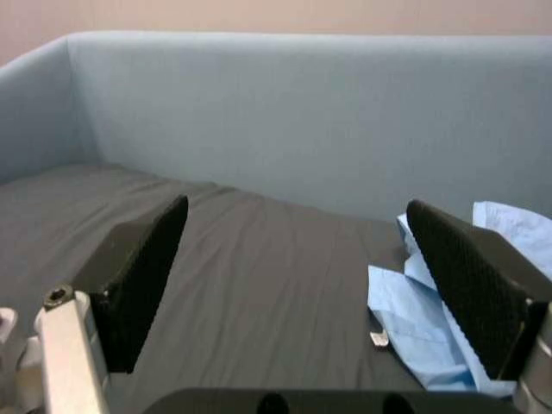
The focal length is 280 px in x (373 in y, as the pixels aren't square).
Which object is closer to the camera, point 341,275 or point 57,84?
point 341,275

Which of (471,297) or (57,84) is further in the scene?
(57,84)

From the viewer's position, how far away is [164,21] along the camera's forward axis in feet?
3.251

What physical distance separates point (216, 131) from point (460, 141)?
0.691 m

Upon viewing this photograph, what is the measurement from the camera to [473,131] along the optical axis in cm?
68.1

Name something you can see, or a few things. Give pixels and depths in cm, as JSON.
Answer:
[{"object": "shirt", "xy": [423, 319], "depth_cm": 39.6}]

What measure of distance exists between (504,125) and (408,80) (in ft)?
0.769

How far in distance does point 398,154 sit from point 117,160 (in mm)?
997

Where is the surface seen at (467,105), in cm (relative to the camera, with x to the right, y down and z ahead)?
(47.4, -18.9, 67.5)

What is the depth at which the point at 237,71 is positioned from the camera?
842 mm

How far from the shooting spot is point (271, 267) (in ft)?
1.642

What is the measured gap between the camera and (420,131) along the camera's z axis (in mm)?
718

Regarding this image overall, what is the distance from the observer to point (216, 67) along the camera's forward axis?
86.0 centimetres

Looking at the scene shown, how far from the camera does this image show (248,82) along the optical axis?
2.744 feet

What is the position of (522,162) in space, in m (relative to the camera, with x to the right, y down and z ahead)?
(0.596, -0.084, 0.663)

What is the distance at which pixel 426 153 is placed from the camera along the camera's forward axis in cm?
72.4

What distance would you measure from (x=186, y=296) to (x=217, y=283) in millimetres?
52

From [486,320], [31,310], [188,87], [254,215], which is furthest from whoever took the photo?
[188,87]
